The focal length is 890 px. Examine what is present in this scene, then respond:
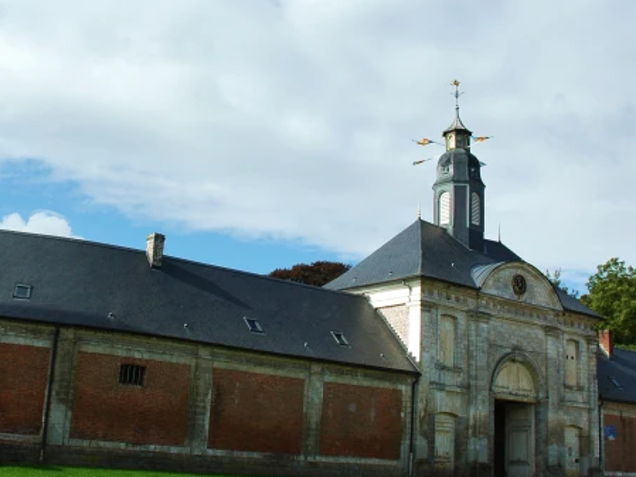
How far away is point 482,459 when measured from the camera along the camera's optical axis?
37.2 metres

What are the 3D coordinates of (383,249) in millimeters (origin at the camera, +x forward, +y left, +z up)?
(41150, -2970, -512)

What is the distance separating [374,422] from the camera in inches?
1338

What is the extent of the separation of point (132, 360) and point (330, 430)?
819cm

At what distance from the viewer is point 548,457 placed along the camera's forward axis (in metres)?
40.1

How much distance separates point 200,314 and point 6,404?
24.3ft

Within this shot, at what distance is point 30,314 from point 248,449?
867 centimetres

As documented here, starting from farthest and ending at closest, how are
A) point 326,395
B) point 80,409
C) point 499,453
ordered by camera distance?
point 499,453 > point 326,395 > point 80,409

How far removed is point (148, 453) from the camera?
92.3 ft

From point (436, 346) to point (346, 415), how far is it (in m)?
5.52

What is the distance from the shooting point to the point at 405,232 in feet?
134

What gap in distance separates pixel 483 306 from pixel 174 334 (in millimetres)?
15096

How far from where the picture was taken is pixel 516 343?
3980 cm

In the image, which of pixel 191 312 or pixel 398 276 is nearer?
pixel 191 312

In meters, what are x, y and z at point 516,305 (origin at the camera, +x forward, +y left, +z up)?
(40.09, -8.74, -2.93)

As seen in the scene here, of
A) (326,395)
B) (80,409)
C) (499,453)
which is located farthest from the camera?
(499,453)

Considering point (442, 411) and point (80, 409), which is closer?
point (80, 409)

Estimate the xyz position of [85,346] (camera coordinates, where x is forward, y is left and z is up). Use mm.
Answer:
(27728, 7282, -3376)

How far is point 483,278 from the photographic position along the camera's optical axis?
38696 mm

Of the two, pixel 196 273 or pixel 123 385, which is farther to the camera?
pixel 196 273

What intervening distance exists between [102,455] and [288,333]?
8.48m

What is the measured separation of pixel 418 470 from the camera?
34.9 m

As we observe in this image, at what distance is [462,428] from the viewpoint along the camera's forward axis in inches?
1452
